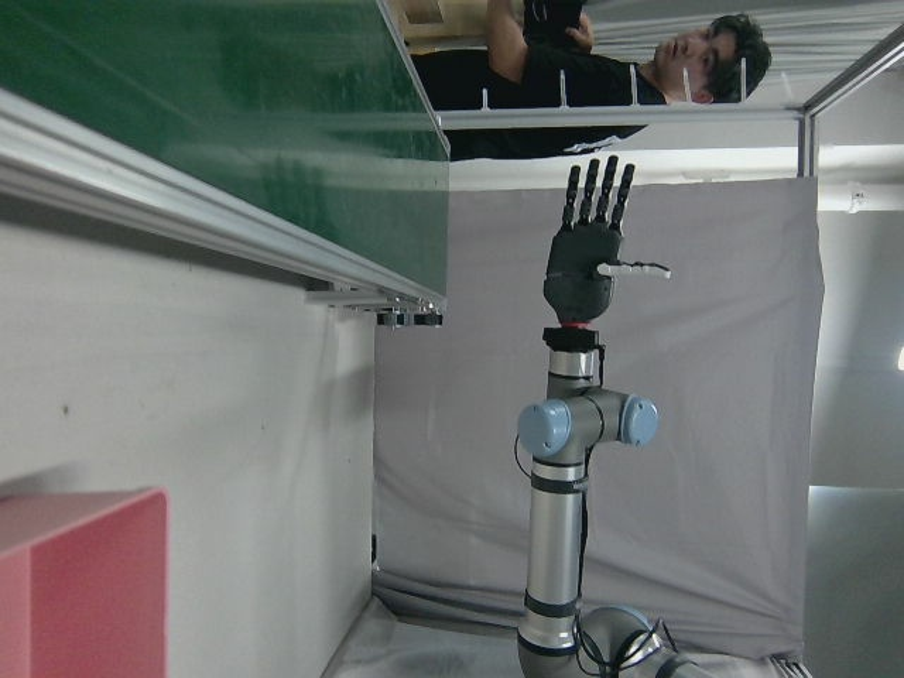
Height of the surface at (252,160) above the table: 0.204 m.
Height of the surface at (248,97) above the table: 0.205 m.
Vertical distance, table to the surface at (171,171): 0.205 m.
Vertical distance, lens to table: 0.359 m.
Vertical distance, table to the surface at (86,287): 0.000 m.
